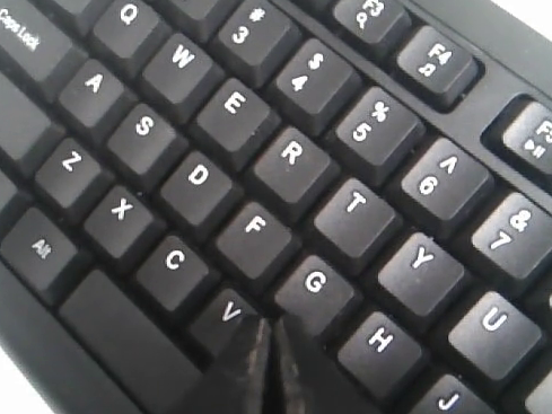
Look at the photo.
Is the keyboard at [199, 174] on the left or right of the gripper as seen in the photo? Left
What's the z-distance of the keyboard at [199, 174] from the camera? Roughly 135 millimetres
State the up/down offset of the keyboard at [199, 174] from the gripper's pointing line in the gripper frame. 39 millimetres up
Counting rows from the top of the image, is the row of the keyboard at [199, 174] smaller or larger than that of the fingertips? Smaller
